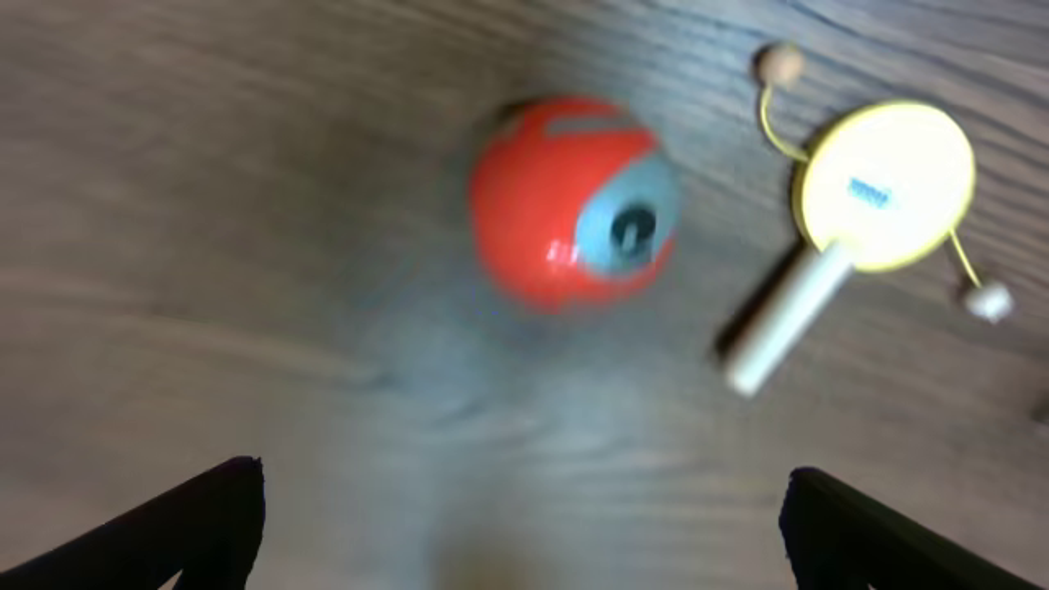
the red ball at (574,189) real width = 2.0 in
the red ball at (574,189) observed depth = 4.8 in
